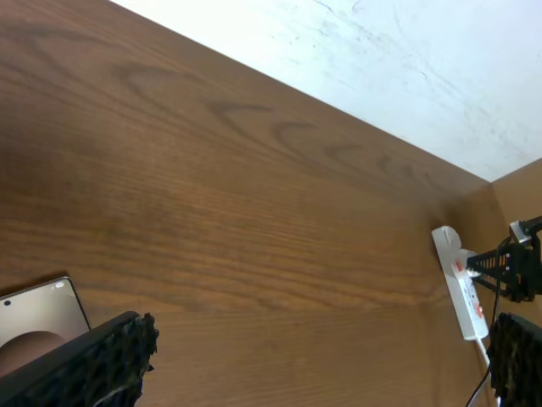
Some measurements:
The forward offset of the phone @ [19, 326] from the gripper's fingertips along the approach axis is 4.4 inches.
The side offset from the fingertips to the phone @ [19, 326] works out to 8.0 inches to the left.
